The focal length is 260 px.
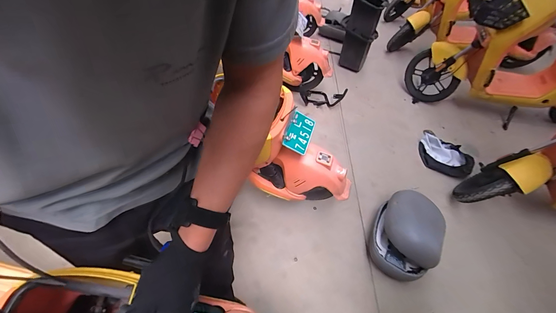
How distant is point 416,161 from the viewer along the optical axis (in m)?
1.623

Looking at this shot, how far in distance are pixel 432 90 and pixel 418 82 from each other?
0.135 meters

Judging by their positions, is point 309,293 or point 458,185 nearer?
point 309,293

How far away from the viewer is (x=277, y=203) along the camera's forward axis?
132.7cm

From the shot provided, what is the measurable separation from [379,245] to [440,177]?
64.7cm

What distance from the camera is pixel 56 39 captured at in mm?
145

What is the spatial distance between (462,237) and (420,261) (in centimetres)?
42.5

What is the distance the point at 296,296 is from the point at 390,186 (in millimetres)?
849

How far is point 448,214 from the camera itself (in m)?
1.354

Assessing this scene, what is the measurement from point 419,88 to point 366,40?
0.571m

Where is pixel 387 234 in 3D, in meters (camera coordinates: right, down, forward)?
(0.467, 0.331, 1.110)

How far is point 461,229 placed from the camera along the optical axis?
4.280 feet

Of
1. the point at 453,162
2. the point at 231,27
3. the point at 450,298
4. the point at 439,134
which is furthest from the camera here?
the point at 439,134

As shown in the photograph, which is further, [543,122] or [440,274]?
[543,122]

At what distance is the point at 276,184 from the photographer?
113.6cm

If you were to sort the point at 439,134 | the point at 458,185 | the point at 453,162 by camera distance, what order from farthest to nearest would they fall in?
the point at 439,134, the point at 453,162, the point at 458,185

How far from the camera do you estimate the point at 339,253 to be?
1.198m

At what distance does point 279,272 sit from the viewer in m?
1.147

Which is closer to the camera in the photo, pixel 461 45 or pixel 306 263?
pixel 306 263

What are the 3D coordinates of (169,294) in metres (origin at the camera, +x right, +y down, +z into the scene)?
(-0.130, 0.165, 0.313)

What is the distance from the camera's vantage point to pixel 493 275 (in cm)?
119.8

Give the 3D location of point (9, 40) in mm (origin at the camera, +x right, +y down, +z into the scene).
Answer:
(-138, -60, 134)

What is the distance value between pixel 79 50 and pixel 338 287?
3.909ft
